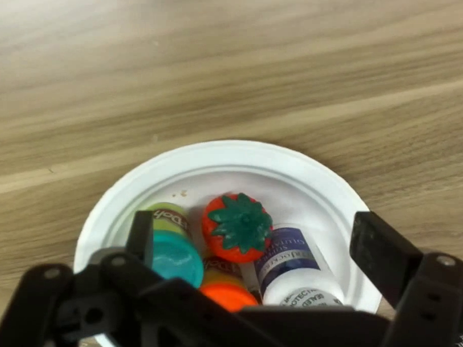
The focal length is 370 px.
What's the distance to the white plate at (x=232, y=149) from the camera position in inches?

9.0 inches

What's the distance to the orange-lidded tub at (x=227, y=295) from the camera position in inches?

8.9 inches

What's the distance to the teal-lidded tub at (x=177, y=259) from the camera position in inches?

8.6 inches

